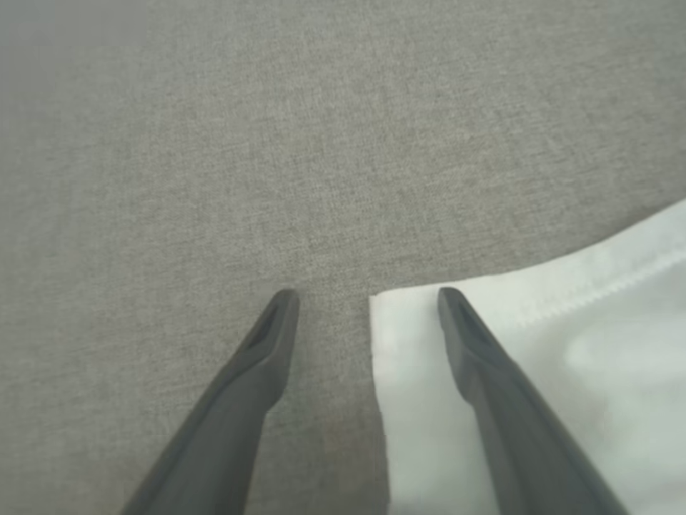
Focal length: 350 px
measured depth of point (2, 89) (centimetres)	15.9
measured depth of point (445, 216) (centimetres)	11.2
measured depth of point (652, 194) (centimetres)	10.8
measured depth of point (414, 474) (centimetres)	8.9
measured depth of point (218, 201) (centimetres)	12.3
